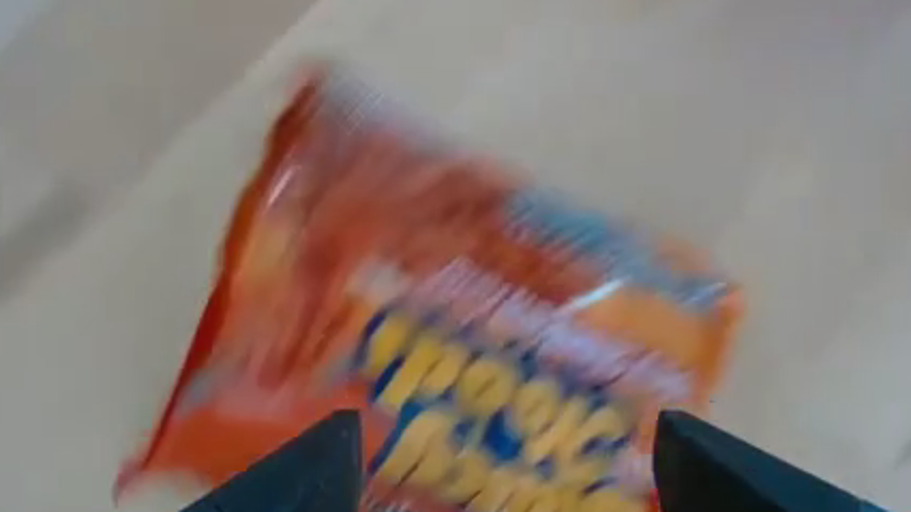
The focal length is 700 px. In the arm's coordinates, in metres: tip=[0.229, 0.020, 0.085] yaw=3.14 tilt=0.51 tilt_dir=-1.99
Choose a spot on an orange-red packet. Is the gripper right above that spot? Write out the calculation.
Orange-red packet: pixel (446, 438)
Spot straight below the gripper: (421, 421)
Gap right in the picture ~ 0.007 m
Gap up in the picture ~ -0.005 m
Picture right, in the arm's axes = (cos(yaw), sin(yaw)) = (cos(3.14), sin(3.14)) = (-1.000, 0.002)
Picture up, in the arm's axes = (-sin(yaw), cos(yaw)) = (-0.002, -1.000)
Move = gap right * picture right + gap up * picture up = 0.007 * (-1.000, 0.002) + (-0.005) * (-0.002, -1.000) = (-0.007, 0.005) m
Target = tip + move = (0.229, 0.020) + (-0.007, 0.005) = (0.222, 0.025) m
Distance to move = sqrt((-0.007)**2 + 0.005**2) = 0.009 m
Lined up (within 0.02 m)? 0.009 < 0.02, so yes
